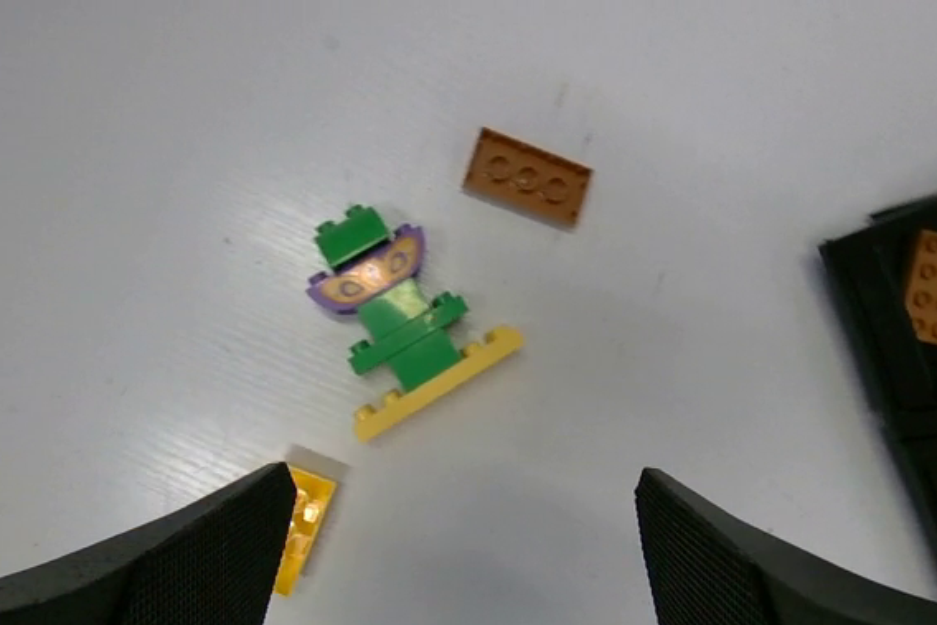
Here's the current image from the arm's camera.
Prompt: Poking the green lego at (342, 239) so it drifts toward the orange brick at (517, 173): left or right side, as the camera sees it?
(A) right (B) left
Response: B

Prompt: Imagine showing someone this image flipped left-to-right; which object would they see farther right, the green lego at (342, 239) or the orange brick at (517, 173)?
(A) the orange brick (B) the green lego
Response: B

